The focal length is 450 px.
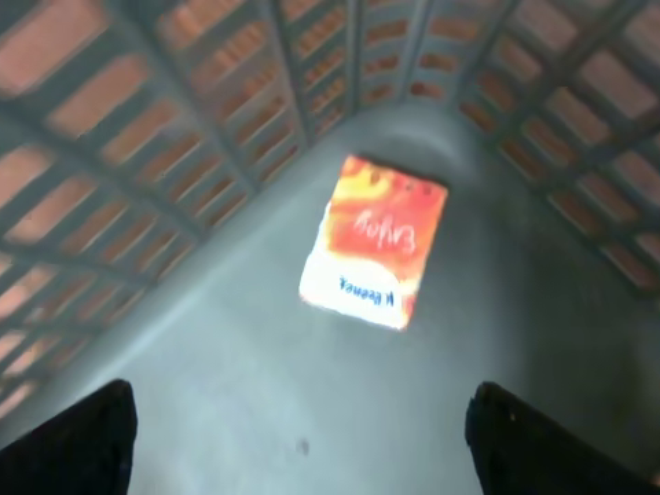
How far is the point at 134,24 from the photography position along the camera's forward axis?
10.3cm

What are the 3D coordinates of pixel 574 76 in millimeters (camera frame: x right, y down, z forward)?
(91, -64, 173)

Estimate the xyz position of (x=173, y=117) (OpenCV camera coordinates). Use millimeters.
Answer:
(-50, -41, 139)

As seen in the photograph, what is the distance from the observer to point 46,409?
8.89 inches

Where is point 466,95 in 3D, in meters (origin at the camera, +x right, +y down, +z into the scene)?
(0.067, -0.075, 0.224)

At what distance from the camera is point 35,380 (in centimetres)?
20.9

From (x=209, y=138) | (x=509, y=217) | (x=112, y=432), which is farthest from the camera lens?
(x=509, y=217)

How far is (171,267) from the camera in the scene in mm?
223

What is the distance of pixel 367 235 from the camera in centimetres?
21.8

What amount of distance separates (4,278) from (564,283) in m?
0.246

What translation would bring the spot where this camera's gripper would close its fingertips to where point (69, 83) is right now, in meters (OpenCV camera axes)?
(-0.055, -0.073, 0.007)

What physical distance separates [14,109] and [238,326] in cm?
16.0

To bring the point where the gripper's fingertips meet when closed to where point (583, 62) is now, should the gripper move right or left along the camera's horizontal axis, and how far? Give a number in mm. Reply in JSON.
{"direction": "right", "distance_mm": 99}

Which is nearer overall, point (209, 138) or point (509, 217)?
point (209, 138)

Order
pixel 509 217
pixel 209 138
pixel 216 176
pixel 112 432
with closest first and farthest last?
pixel 112 432 < pixel 209 138 < pixel 216 176 < pixel 509 217

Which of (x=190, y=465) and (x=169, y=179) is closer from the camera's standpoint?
(x=169, y=179)

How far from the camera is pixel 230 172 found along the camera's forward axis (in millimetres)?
194

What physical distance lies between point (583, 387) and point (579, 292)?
47 mm

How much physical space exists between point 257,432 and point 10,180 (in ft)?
0.561

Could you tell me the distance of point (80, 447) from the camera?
0.075 m

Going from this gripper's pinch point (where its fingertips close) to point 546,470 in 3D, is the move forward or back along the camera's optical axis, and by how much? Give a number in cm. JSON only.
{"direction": "back", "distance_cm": 2.6}

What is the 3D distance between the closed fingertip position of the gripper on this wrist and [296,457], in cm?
15.2

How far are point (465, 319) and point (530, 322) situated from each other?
0.032 metres

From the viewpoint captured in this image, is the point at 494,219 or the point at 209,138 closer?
the point at 209,138

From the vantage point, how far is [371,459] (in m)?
0.227

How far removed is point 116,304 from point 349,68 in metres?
0.156

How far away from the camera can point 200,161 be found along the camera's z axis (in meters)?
0.170
